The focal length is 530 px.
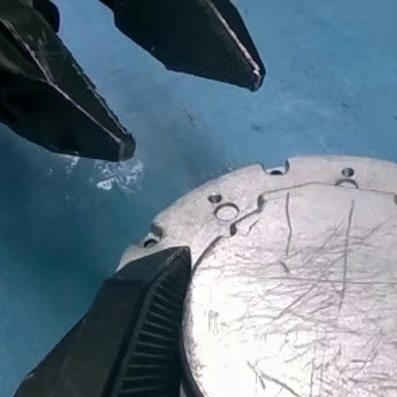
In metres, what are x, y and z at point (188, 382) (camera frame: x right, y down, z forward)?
(-0.001, 0.030, 0.087)

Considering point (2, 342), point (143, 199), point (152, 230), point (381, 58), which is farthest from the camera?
point (381, 58)

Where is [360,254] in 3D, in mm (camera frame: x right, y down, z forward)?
(31, 11, 99)

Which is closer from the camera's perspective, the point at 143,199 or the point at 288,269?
the point at 288,269

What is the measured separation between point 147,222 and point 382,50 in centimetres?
12.9

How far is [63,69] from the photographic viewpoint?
0.106m

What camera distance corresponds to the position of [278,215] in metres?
0.110

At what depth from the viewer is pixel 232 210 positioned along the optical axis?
0.115 m

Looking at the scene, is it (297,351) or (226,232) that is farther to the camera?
(226,232)

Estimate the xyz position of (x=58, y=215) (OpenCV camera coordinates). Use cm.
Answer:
(-4.4, 0.6, 17.9)

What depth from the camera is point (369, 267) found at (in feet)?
0.317

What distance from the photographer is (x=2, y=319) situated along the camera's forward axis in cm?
15.6

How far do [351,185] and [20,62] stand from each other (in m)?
0.072

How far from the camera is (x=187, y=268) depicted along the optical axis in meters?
0.103

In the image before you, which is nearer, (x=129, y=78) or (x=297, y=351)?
(x=297, y=351)

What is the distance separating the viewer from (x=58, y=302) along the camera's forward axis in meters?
0.157

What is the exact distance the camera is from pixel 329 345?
0.285 ft

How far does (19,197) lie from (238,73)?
95 millimetres

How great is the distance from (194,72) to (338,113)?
7.9cm

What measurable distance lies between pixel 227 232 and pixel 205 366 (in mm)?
31

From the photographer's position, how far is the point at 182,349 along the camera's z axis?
9.1 cm

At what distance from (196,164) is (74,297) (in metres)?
0.061

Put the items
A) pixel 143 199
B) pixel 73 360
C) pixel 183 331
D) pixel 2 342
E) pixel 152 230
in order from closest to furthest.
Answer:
pixel 73 360 < pixel 183 331 < pixel 152 230 < pixel 2 342 < pixel 143 199
